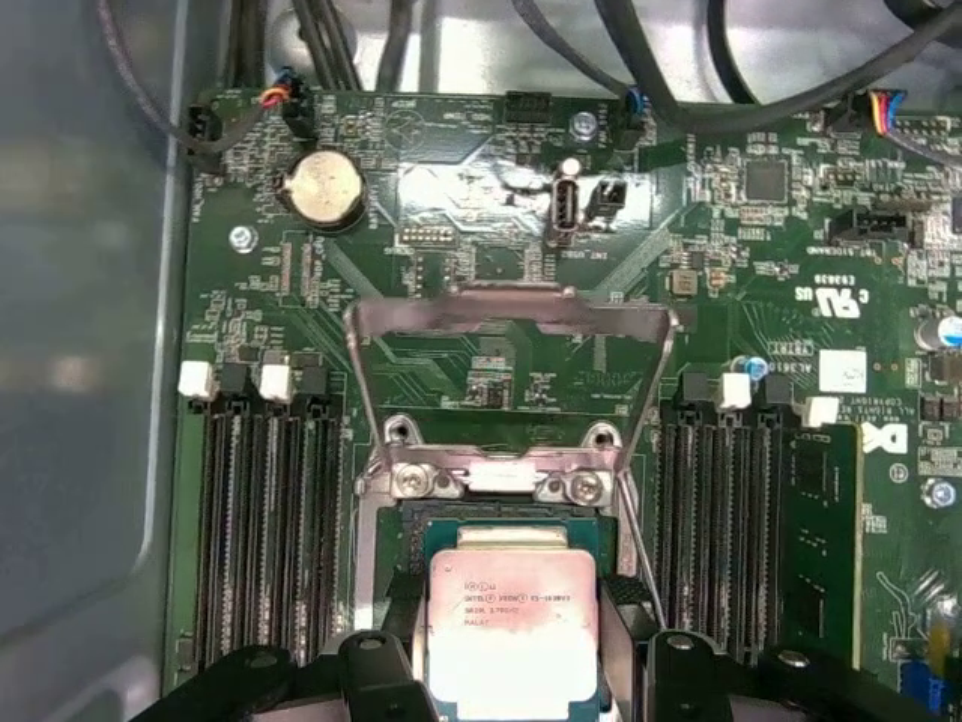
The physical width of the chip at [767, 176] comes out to 12 mm.
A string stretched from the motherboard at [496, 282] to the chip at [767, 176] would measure 82 mm.
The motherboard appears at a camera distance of 167 mm.
